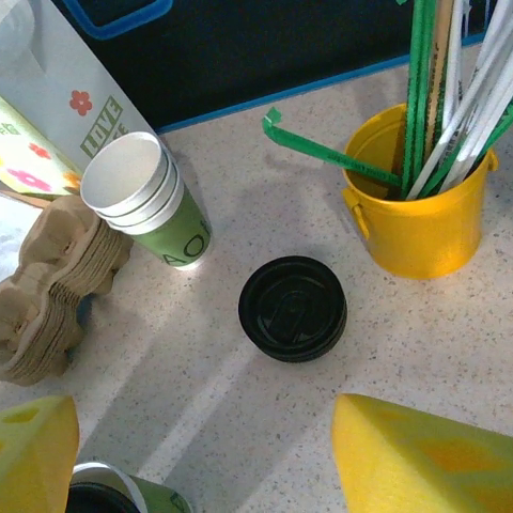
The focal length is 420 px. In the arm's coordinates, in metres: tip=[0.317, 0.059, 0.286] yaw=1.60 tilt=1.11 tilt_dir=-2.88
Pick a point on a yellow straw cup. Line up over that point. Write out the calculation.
Yellow straw cup: at (420, 239)
Spot straight below the gripper: (366, 504)
Gap right in the image ≈ 0.083 m
Gap up in the image ≈ 0.163 m
Image right, in the arm's axes = (cos(yaw), sin(yaw)) = (cos(1.60), sin(1.60)) = (-0.029, 1.000)
Image up, in the arm's axes = (-sin(yaw), cos(yaw)) = (-1.000, -0.029)
Move = gap right * image right + gap up * image up = 0.083 * (-0.029, 1.000) + 0.163 * (-1.000, -0.029) = (-0.165, 0.078) m
New position = tip + move = (0.317, 0.059) + (-0.165, 0.078) = (0.152, 0.137) m
Distance to move = sqrt((-0.165)^2 + 0.078^2) = 0.183 m
Lined up to begin with (within 0.02 m)? 0.183 >= 0.02, so no
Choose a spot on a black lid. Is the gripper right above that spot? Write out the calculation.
Black lid: at (292, 305)
Spot straight below the gripper: (366, 504)
Gap right in the image ≈ -0.027 m
Gap up in the image ≈ 0.154 m
Image right, in the arm's axes = (cos(yaw), sin(yaw)) = (cos(1.60), sin(1.60)) = (-0.029, 1.000)
Image up, in the arm's axes = (-sin(yaw), cos(yaw)) = (-1.000, -0.029)
Move = gap right * image right + gap up * image up = -0.027 * (-0.029, 1.000) + 0.154 * (-1.000, -0.029) = (-0.153, -0.031) m
New position = tip + move = (0.317, 0.059) + (-0.153, -0.031) = (0.164, 0.028) m
Distance to move = sqrt((-0.153)^2 + (-0.031)^2) = 0.156 m
Lined up (within 0.02 m)? 0.156 >= 0.02, so no
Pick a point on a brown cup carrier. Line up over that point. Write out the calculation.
Brown cup carrier: at (82, 245)
Spot straight below the gripper: (366, 504)
Gap right in the image ≈ -0.224 m
Gap up in the image ≈ 0.243 m
Image right, in the arm's axes = (cos(yaw), sin(yaw)) = (cos(1.60), sin(1.60)) = (-0.029, 1.000)
Image up, in the arm's axes = (-sin(yaw), cos(yaw)) = (-1.000, -0.029)
Move = gap right * image right + gap up * image up = -0.224 * (-0.029, 1.000) + 0.243 * (-1.000, -0.029) = (-0.237, -0.231) m
New position = tip + move = (0.317, 0.059) + (-0.237, -0.231) = (0.080, -0.172) m
Distance to move = sqrt((-0.237)^2 + (-0.231)^2) = 0.331 m
Lined up to begin with (within 0.02 m)? 0.331 >= 0.02, so no
